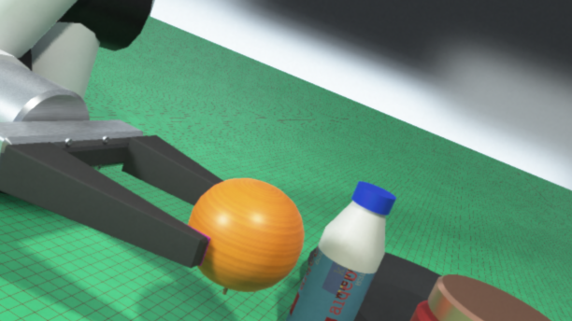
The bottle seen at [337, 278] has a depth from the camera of 37 cm.
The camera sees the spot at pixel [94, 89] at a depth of 101 cm.
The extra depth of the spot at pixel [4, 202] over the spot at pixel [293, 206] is 14 cm.
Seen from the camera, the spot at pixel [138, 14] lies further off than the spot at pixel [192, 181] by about 12 cm.
